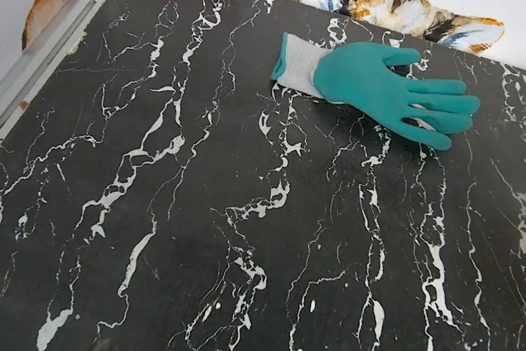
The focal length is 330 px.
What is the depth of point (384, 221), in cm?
30.7
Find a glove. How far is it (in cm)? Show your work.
Position in the image: (354, 79)
Edges: (328, 53), (471, 123)
Apparent size = √((471 − 328)² + (123 − 53)²) = 159 px
Physical size ≈ 16.7 cm
Depth = focal length × physical size ÷ apparent size = 330 × 16.7 ÷ 159 = 34.7 cm
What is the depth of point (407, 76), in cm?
40.3
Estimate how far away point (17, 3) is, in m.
0.37
